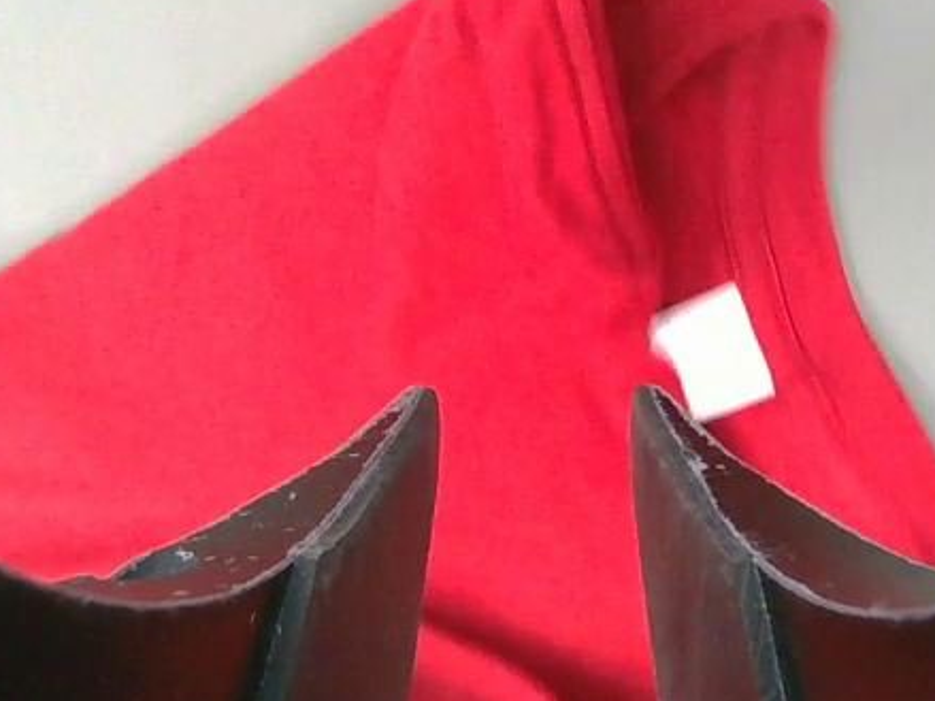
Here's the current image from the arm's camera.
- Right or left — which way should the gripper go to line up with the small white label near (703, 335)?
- right
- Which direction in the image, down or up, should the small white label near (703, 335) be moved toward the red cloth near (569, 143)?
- up
